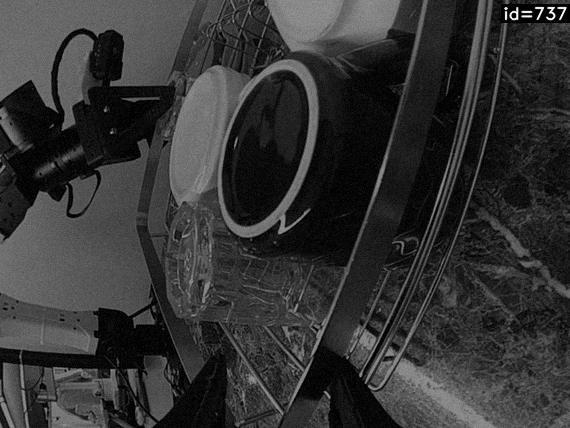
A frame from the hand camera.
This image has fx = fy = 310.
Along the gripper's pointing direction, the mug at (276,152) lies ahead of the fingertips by 0.04 meters.
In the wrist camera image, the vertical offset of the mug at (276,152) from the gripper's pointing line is 0.06 meters up.
